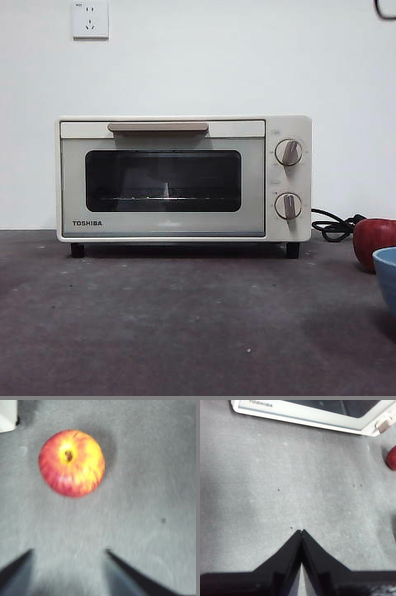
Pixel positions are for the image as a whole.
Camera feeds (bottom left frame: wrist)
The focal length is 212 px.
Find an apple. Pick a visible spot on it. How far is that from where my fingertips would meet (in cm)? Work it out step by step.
Where the fingertips would meet: pixel (69, 553), depth ≈ 13.4 cm
Apple: pixel (71, 462), depth ≈ 22.5 cm
Ahead = object depth - fingertip depth = 22.5 - 13.4 = 9.1 cm
Right of the fingertips ≈ 0.2 cm
Down from the fingertips ≈ -7.9 cm
Distance = √(ahead² + right² + down²) = √(9.1² + 0.2² + (-7.9)²) = 12.1 cm
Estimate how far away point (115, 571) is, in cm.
10.3
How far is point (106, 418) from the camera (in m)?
0.284
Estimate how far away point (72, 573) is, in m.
0.275
